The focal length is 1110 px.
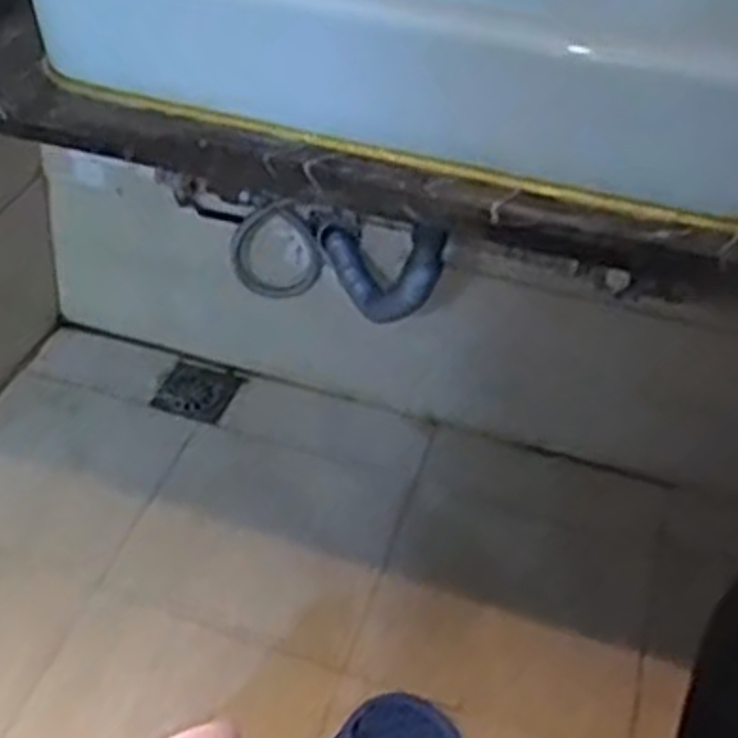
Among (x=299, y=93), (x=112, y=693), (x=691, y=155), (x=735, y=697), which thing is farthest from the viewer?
(x=112, y=693)

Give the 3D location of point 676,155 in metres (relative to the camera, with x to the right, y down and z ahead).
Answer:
(0.178, -0.125, 0.668)

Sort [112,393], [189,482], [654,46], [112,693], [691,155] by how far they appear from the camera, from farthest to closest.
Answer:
[112,393], [189,482], [112,693], [654,46], [691,155]

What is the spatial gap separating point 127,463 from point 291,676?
346 mm

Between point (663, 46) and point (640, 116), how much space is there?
0.824 ft

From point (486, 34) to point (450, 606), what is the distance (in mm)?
745

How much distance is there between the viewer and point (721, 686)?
52.8 cm

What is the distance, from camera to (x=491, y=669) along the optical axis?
1207 mm

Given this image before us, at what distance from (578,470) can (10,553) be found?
71.9cm

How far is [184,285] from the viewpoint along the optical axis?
1473 mm

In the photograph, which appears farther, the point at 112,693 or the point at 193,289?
the point at 193,289

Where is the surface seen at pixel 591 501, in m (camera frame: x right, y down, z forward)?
(0.282, 0.168, 1.475)

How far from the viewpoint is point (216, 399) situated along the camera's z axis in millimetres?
1482

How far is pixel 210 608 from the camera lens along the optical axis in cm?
124.4

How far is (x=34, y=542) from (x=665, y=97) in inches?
35.57

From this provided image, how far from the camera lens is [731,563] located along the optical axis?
4.731 feet

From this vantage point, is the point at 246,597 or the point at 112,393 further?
the point at 112,393

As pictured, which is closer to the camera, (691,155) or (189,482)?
(691,155)

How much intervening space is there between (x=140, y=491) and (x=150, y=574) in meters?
0.144

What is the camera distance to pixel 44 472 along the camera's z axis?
1.350 meters

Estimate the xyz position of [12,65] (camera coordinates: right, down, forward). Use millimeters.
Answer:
(-264, -225, 795)

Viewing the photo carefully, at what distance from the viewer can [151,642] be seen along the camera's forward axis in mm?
1216

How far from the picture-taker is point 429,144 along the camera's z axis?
74.7 centimetres
